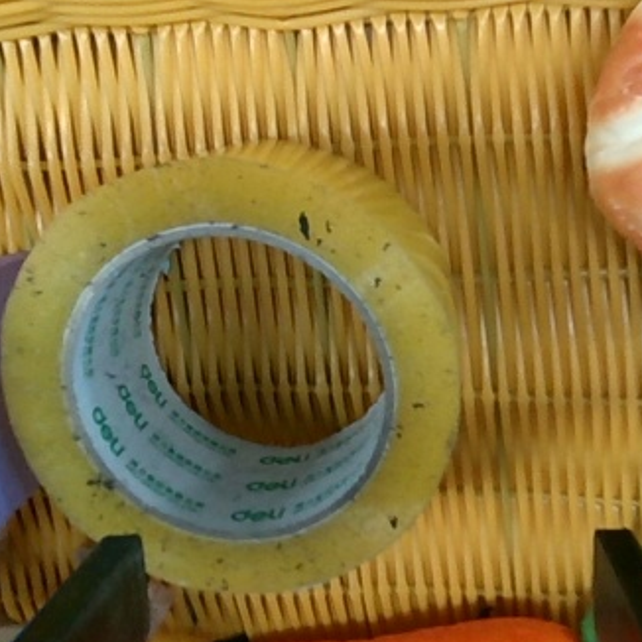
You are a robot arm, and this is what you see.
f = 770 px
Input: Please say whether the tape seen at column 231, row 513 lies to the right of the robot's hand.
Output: no
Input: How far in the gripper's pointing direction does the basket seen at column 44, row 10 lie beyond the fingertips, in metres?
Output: approximately 0.048 metres
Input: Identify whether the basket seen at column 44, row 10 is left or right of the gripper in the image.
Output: left
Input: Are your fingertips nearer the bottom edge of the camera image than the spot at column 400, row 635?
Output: no
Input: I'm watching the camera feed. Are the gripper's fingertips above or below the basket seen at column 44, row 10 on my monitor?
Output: below
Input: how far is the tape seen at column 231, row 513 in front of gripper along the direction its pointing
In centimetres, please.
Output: approximately 3.8 centimetres
